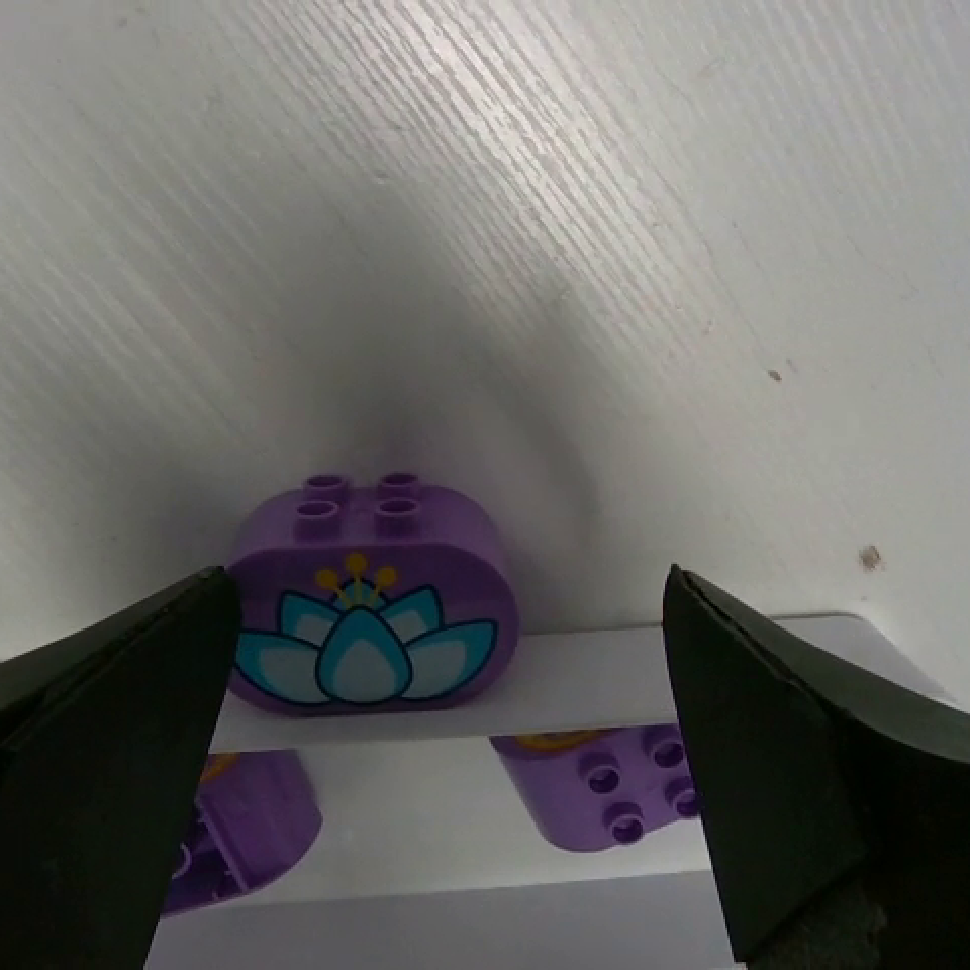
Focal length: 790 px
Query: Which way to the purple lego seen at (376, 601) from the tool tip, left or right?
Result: It's left for the purple lego seen at (376, 601).
